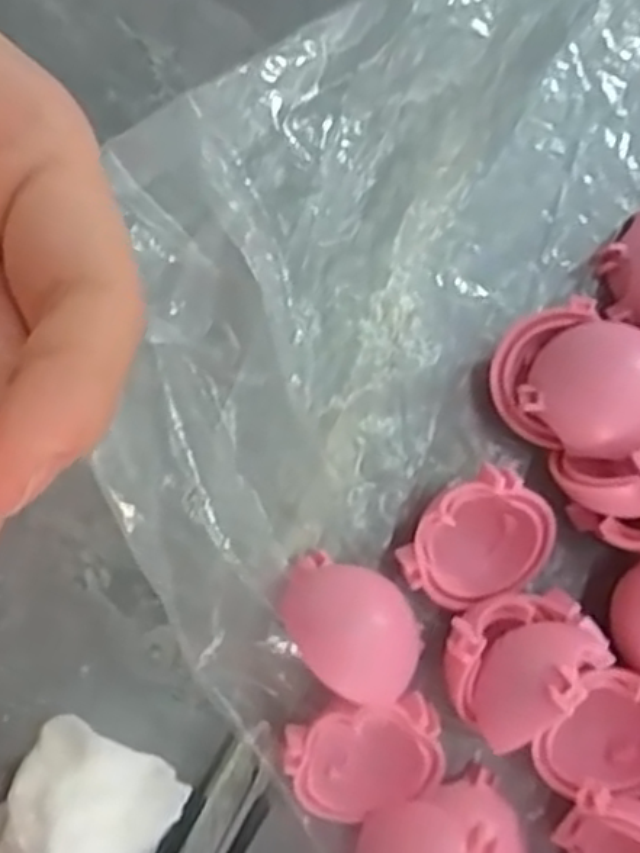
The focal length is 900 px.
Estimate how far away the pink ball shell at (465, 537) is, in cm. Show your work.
Endpoints: (522, 480), (412, 589)
Physical span ≈ 3.2 cm
Apparent span = √((522 − 412)² + (589 − 480)²) = 155 px
Depth = focal length × physical span / apparent span = 900 × 3.2 / 155 = 18.6 cm
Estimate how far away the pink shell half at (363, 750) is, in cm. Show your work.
Endpoints: (292, 789), (438, 719)
Physical span ≈ 3.2 cm
Apparent span = √((438 − 292)² + (789 − 719)²) = 162 px
Depth = focal length × physical span / apparent span = 900 × 3.2 / 162 = 17.8 cm
